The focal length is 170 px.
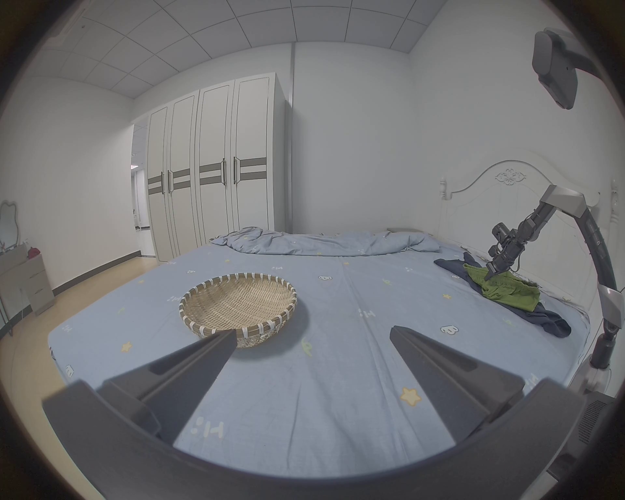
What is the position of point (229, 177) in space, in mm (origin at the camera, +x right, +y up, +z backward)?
(-747, 645, -1332)

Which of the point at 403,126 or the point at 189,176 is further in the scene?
the point at 403,126

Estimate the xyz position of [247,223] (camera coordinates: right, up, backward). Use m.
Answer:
(-0.594, 0.238, -1.455)

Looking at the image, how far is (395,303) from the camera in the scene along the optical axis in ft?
1.538

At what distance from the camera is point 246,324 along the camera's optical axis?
0.371 metres

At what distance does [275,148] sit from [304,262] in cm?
115.6

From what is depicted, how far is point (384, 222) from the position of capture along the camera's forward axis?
188.6 centimetres

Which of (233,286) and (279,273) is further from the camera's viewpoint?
(279,273)

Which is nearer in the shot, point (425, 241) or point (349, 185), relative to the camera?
point (425, 241)

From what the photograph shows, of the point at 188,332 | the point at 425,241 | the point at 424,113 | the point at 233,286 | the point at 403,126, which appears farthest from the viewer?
the point at 403,126

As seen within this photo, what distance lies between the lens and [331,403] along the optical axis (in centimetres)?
20.4

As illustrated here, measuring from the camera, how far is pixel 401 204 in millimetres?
1825

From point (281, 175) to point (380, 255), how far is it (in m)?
1.284

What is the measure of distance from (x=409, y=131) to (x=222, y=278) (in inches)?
90.93

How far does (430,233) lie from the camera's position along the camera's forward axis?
1.563 m

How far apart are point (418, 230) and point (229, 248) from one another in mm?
1989

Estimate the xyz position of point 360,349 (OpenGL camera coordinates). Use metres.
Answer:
(0.099, -0.210, -0.315)

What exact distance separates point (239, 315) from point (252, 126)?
4.969 feet

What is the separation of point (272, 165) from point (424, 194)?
1.610 metres

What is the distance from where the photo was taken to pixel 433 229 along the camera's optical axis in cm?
149.4

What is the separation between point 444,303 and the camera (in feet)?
1.463

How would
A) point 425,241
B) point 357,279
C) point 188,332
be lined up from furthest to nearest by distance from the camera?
point 425,241 → point 357,279 → point 188,332

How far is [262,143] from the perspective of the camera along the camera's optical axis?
1.250 meters
